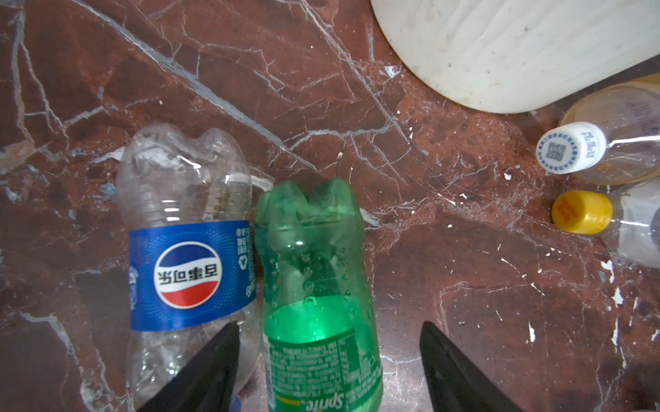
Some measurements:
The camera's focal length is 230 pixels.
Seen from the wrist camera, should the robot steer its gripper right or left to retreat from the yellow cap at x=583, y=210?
left
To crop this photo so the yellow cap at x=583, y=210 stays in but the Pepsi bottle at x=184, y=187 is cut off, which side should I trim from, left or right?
left
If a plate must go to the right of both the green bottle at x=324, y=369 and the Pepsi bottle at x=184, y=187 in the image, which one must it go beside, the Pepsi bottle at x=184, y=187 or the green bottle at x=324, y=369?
the green bottle
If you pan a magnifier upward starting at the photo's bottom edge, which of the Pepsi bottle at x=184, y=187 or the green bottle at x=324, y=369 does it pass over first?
the green bottle
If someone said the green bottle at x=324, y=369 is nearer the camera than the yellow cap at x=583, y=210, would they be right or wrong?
right
